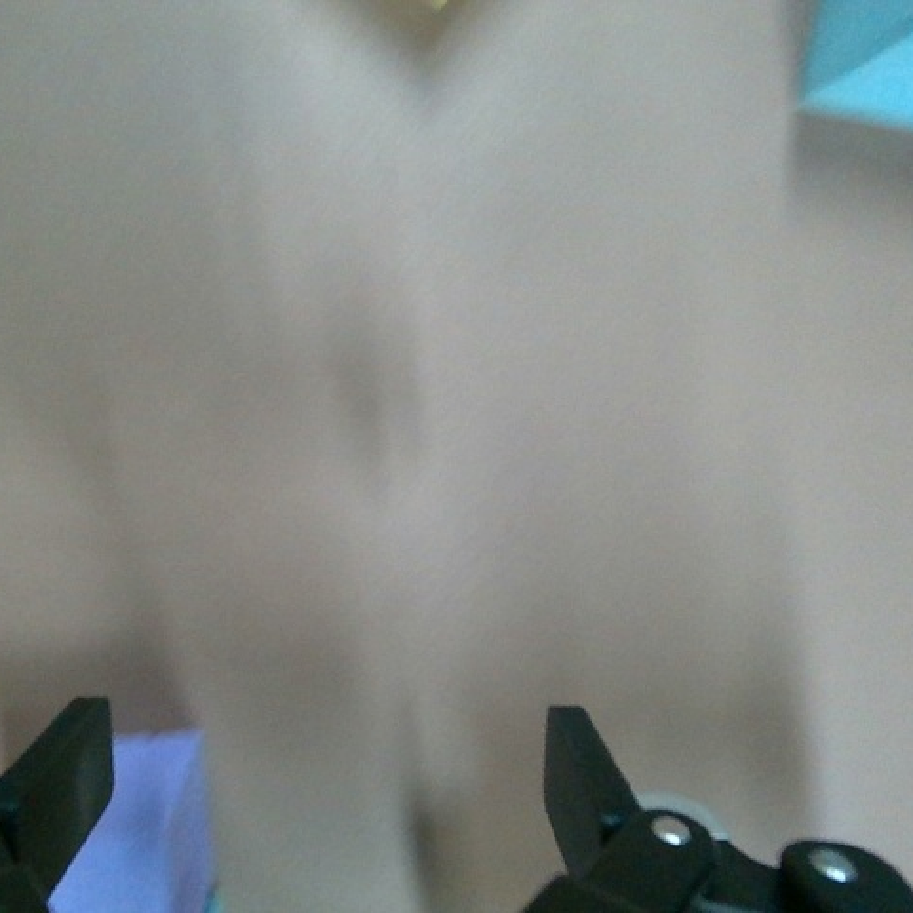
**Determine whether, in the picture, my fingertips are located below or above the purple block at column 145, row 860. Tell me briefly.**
The fingertips appear above the purple block at column 145, row 860 in the picture.

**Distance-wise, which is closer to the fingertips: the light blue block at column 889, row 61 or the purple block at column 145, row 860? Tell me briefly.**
closer: the purple block

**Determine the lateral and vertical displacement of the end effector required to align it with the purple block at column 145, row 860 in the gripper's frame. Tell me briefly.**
Move the gripper 5.7 cm left and 5.8 cm down.

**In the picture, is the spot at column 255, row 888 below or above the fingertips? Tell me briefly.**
In the picture, the spot at column 255, row 888 is below the fingertips.

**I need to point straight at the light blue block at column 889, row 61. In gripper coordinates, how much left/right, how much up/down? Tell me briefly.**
Go 16.5 cm right and 17.8 cm up.

